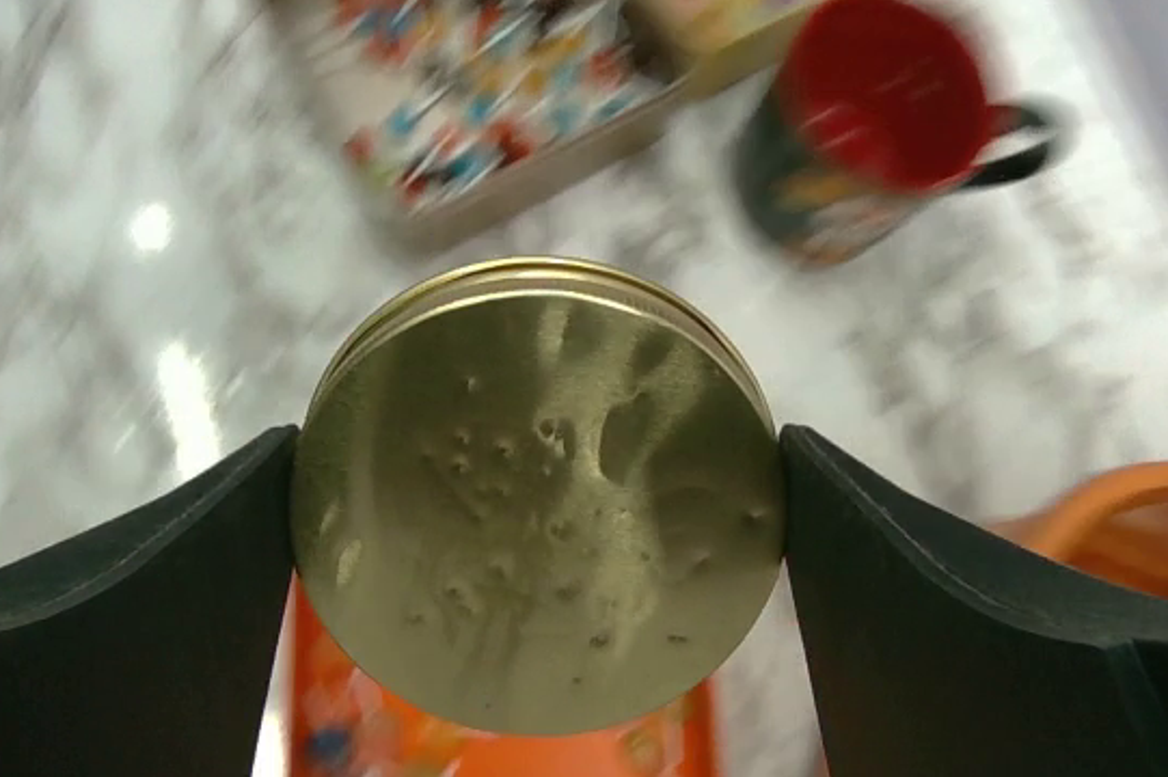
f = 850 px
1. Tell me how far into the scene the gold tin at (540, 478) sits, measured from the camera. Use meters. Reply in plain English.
Around 0.131 m.
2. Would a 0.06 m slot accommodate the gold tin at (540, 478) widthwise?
No
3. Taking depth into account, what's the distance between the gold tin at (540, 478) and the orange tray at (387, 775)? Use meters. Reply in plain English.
I'd say 0.330 m.
